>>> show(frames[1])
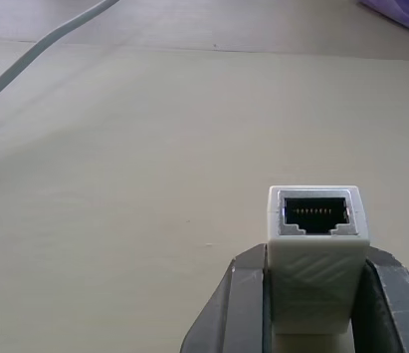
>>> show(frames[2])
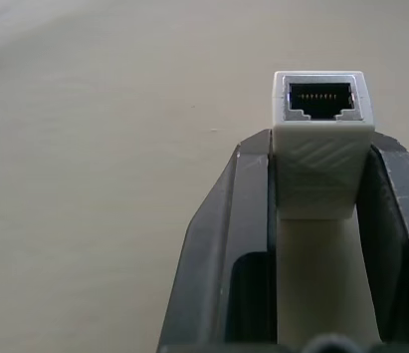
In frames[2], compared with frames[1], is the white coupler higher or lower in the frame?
higher

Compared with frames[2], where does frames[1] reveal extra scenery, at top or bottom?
top

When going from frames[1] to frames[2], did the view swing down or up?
down

